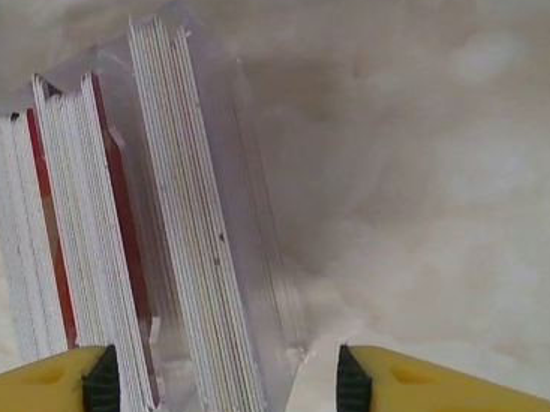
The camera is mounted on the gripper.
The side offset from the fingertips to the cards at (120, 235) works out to 2.5 cm left.
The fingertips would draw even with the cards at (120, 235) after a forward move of 5.0 cm.
